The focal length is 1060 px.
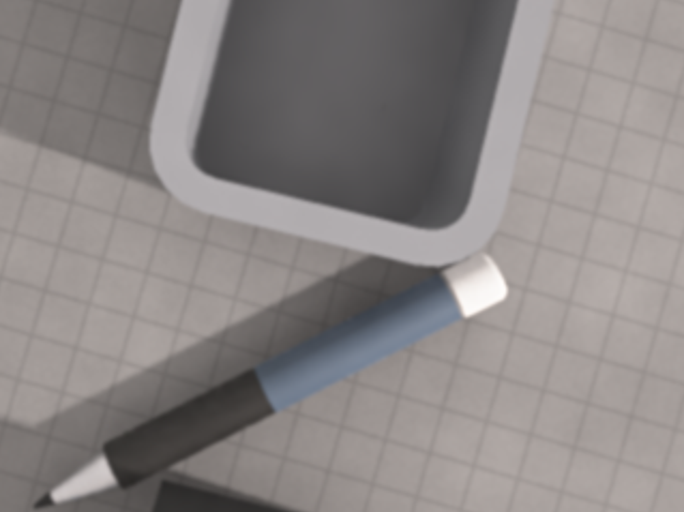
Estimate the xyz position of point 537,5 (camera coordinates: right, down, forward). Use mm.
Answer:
(38, -49, 207)

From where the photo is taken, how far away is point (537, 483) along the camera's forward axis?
0.880 feet

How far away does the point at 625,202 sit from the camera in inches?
10.50

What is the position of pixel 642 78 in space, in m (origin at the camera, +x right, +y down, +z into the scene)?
(0.074, -0.044, 0.265)

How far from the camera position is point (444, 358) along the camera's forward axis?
0.868ft

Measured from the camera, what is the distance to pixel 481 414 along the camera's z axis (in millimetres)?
266

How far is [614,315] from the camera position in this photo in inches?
10.54

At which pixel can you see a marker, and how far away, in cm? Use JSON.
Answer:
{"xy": [284, 380], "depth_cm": 24.9}

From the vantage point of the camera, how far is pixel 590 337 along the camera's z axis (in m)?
0.268

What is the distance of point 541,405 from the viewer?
0.267 meters

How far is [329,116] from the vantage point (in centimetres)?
25.6
